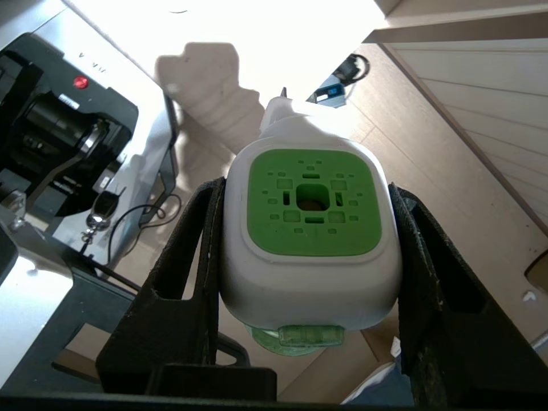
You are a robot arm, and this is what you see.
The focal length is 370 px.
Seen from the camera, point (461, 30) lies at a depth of 26cm.
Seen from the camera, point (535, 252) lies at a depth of 150cm.
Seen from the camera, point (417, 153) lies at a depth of 127cm.
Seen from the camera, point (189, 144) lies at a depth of 113cm.
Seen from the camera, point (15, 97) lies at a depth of 81cm.
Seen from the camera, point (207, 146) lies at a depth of 114cm.
